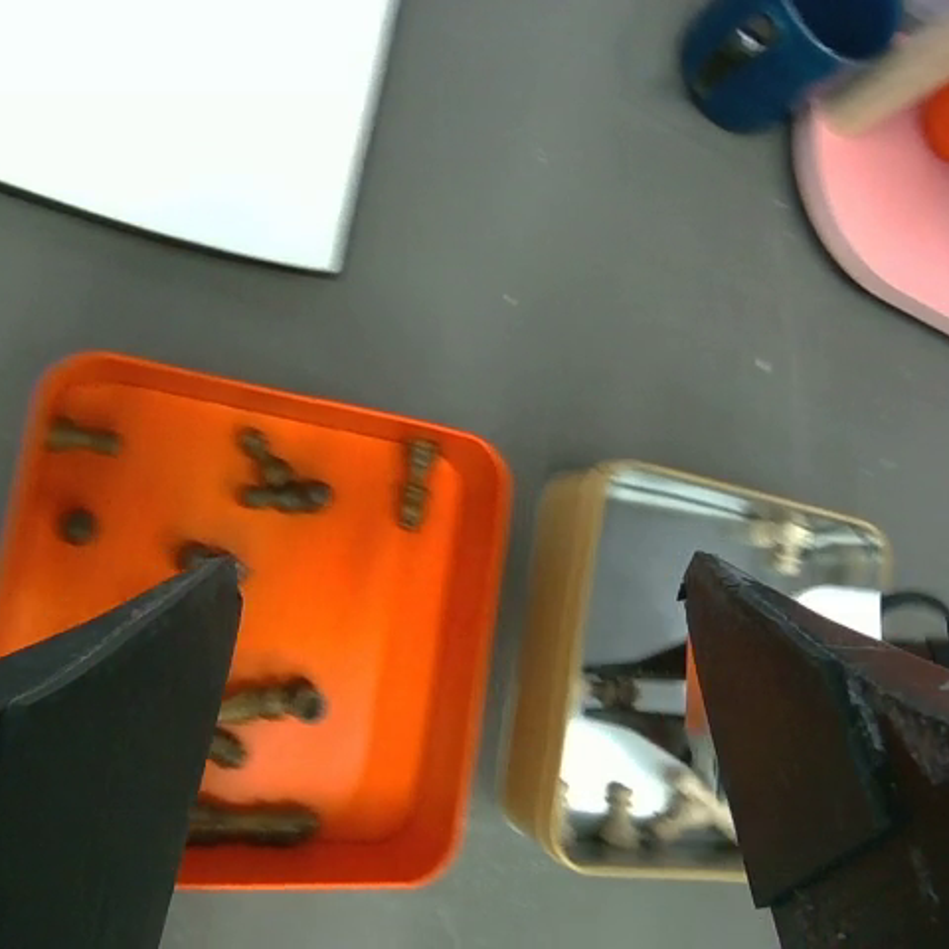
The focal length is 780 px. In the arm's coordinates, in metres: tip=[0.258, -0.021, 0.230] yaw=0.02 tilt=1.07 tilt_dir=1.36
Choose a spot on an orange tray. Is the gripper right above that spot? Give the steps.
Orange tray: at (370, 607)
Going straight down, the gripper lands at: (285, 586)
Offset right in the image ≈ 0.040 m
Offset up in the image ≈ -0.010 m
Image right, in the arm's axes = (cos(yaw), sin(yaw)) = (cos(0.02), sin(0.02)) = (1.000, 0.020)
Image up, in the arm's axes = (-sin(yaw), cos(yaw)) = (-0.020, 1.000)
Move = offset right · image right + offset up · image up = 0.040 · (1.000, 0.020) + (-0.010) · (-0.020, 1.000) = (0.040, -0.009) m
New position = tip + move = (0.258, -0.021) + (0.040, -0.009) = (0.298, -0.030) m
Distance to move = √(0.040² + (-0.009)²) = 0.041 m
Lined up (within 0.02 m)? 0.041 ≥ 0.02, so no
